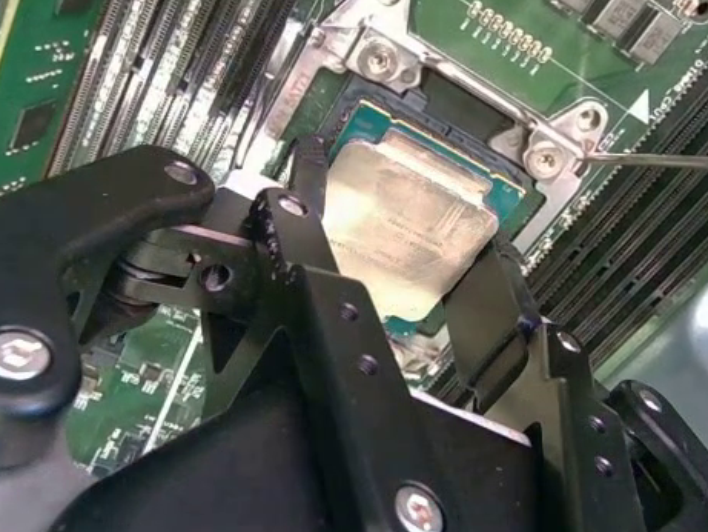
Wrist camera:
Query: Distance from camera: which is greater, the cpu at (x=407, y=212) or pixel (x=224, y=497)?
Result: the cpu at (x=407, y=212)
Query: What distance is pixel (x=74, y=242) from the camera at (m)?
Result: roughly 0.08 m
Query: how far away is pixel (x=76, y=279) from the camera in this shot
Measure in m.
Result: roughly 0.08 m
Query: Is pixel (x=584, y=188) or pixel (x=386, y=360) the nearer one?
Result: pixel (x=386, y=360)
